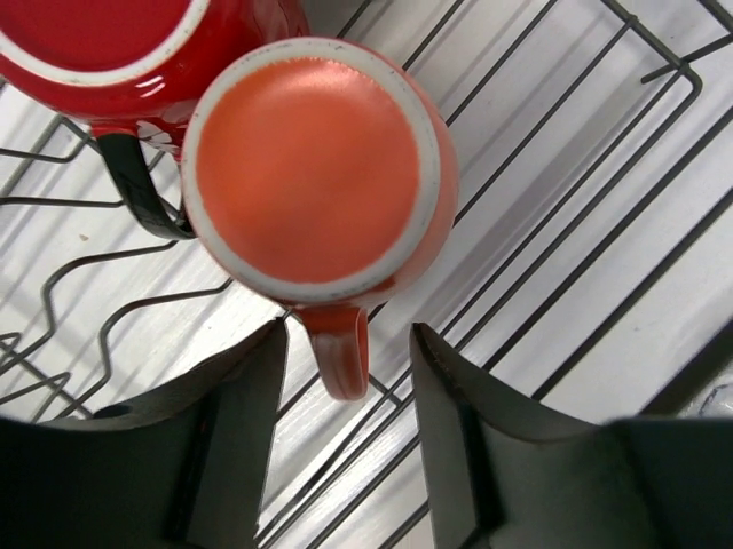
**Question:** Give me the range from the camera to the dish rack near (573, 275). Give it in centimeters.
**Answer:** 22.3 cm

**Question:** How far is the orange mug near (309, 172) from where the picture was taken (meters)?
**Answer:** 0.097 m

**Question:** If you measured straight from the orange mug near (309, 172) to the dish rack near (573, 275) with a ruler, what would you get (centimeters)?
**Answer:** 17.3 cm

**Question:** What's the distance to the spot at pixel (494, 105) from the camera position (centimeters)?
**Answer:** 21.3 cm

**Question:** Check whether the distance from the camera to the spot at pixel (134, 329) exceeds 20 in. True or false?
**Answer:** False

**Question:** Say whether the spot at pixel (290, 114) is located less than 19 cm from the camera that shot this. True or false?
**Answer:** True

